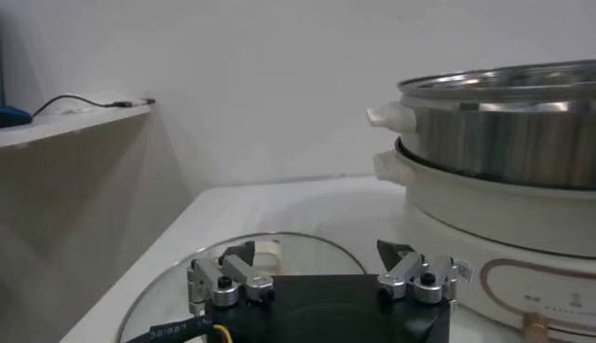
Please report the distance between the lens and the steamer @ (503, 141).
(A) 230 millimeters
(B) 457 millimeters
A
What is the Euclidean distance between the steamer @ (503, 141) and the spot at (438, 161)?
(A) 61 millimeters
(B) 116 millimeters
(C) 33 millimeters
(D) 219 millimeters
A
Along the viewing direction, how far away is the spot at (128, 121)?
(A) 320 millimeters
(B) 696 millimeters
B
